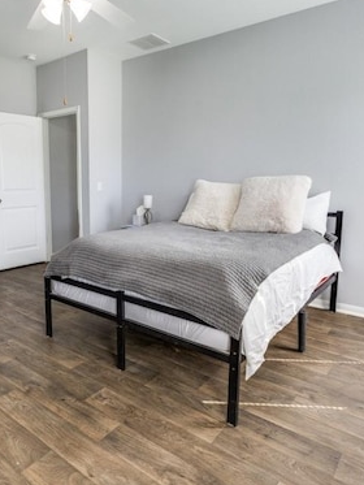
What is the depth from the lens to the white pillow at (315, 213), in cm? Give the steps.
Edge pixels: (326, 191), (321, 235)
Real span across the view ≈ 37.1 cm
Span in the image = √((326 − 321)² + (235 − 191)²) = 44 px
Focal length ≈ 360 px
Depth = focal length × real span / span in the image = 360 × 37.1 / 44 = 303.5 cm
